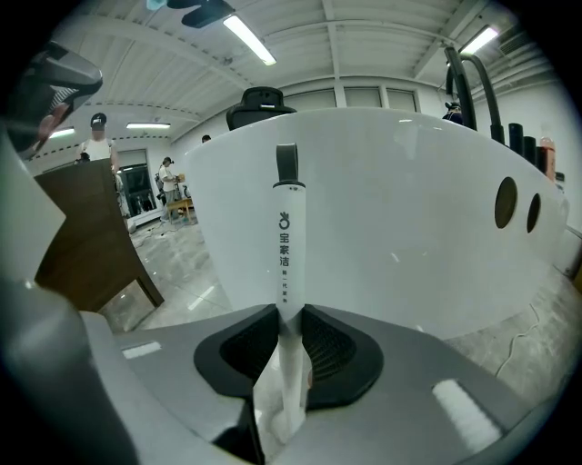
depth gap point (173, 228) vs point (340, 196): 178 centimeters
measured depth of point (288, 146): 8 centimeters
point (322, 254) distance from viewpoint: 23 centimeters
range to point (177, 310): 48 centimeters
